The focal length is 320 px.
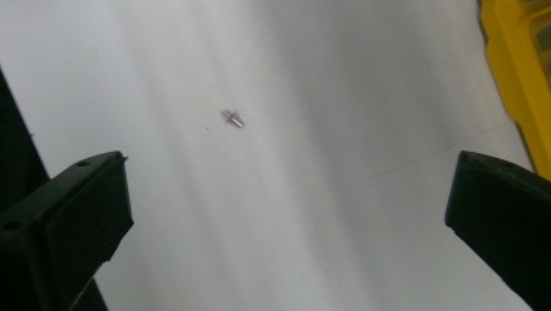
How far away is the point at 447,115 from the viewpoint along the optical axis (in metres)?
0.24

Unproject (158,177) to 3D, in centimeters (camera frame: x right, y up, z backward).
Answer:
(-8.7, -1.7, -23.6)

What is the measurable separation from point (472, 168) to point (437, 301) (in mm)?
215

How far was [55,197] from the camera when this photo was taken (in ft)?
0.21

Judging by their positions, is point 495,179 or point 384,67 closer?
point 495,179

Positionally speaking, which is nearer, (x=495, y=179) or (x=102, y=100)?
(x=495, y=179)

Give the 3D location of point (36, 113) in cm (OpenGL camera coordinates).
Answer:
(-17.5, 3.0, -22.7)

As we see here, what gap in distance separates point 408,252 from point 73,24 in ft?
0.98

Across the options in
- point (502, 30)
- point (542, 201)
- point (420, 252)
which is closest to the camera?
point (542, 201)

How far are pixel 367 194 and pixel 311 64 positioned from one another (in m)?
0.10

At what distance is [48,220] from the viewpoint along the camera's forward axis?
57mm

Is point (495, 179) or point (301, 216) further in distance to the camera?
point (301, 216)

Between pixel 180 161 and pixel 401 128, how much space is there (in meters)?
0.17

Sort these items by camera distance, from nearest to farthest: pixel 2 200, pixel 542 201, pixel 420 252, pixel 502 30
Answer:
1. pixel 542 201
2. pixel 502 30
3. pixel 420 252
4. pixel 2 200

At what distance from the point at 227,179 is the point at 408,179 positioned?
0.14m

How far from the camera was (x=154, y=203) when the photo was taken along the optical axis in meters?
0.24

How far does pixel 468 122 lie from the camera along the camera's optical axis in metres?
0.24

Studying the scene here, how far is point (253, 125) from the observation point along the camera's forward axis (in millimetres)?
238

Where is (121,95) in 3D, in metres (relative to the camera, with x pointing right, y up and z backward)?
(-0.113, 0.043, -0.230)

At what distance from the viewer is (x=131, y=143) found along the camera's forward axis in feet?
0.77

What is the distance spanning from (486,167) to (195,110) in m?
0.19

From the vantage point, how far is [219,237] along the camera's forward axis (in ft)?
0.80

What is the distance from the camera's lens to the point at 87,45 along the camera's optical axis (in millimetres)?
226
